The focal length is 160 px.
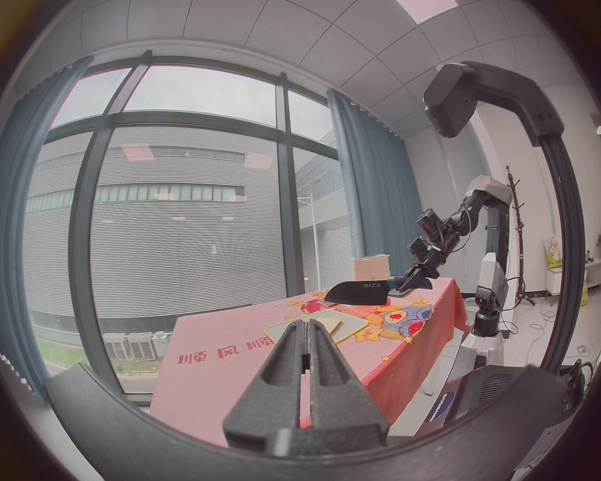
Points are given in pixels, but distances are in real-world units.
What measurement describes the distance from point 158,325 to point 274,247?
0.990 m

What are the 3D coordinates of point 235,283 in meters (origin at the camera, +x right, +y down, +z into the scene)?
(-0.449, 0.299, 1.064)

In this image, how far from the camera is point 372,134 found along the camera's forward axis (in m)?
1.831

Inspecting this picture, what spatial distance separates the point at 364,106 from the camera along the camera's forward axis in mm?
1832

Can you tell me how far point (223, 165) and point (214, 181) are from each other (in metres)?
0.145

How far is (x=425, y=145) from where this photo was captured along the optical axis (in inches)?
87.22

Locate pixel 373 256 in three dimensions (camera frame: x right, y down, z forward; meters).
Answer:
(0.439, 0.097, 0.928)

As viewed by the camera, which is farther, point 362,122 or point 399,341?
point 362,122

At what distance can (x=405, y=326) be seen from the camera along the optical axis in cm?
35.7

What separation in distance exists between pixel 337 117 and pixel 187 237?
1.822m

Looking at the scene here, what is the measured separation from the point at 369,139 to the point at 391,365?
2.251 m

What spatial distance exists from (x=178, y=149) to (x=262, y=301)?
127.0 centimetres

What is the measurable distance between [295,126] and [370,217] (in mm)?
1165

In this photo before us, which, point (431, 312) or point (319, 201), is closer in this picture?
point (431, 312)

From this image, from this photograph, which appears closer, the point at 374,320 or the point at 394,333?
the point at 394,333

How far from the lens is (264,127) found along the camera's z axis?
4.069ft

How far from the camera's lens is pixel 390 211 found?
5.752ft

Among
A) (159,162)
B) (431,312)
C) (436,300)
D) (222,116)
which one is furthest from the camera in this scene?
(222,116)

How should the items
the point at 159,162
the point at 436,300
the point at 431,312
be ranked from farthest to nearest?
the point at 159,162 > the point at 436,300 > the point at 431,312

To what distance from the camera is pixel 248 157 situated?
1.192m

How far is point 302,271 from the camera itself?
1.160 metres

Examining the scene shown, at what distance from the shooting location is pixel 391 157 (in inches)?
80.52

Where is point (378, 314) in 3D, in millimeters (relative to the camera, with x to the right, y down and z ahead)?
(254, 240, 474)
